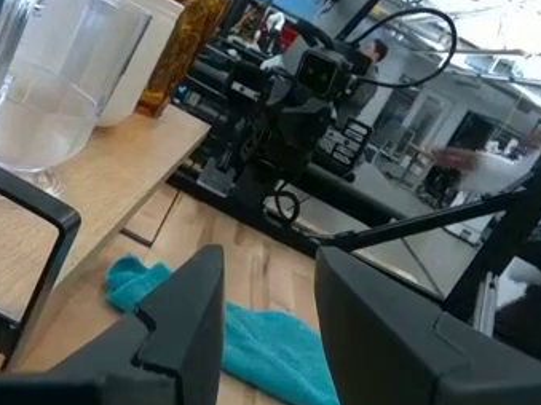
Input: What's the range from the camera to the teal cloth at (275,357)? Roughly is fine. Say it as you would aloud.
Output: eighteen inches
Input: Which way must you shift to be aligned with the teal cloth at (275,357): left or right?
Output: right
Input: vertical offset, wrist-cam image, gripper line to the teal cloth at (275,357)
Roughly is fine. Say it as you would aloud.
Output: ten inches down
